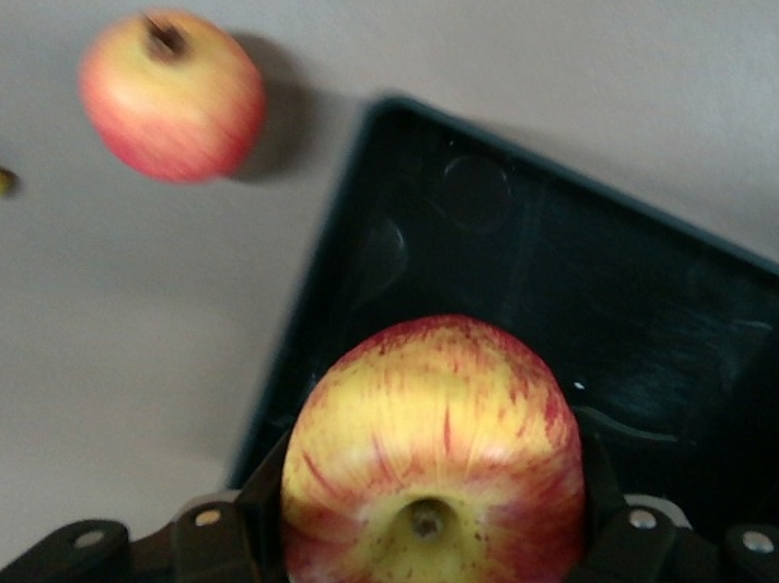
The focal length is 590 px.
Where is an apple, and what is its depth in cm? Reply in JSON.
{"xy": [431, 457], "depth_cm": 11.2}
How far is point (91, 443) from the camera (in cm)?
38.4
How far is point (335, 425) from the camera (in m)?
0.116
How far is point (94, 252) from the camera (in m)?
0.345
